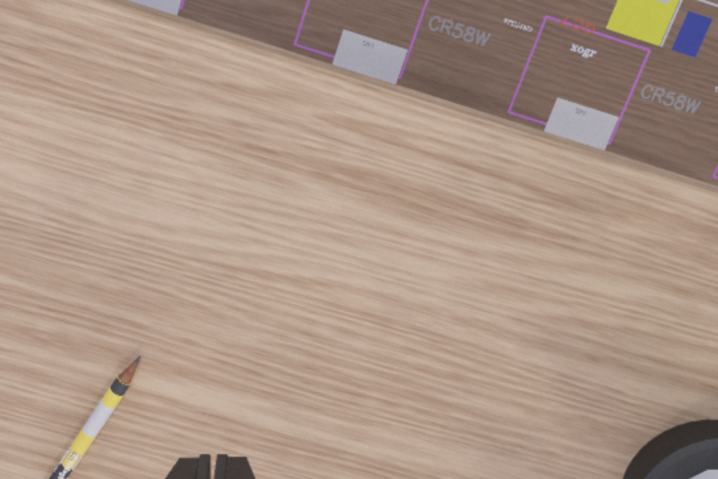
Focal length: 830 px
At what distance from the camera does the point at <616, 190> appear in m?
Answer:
0.413 m
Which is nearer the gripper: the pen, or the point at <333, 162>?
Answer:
the point at <333, 162>
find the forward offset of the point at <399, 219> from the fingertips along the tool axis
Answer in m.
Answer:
0.290 m
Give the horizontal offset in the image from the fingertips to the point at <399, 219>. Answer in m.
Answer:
0.069 m right
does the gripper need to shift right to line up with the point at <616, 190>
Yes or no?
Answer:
yes
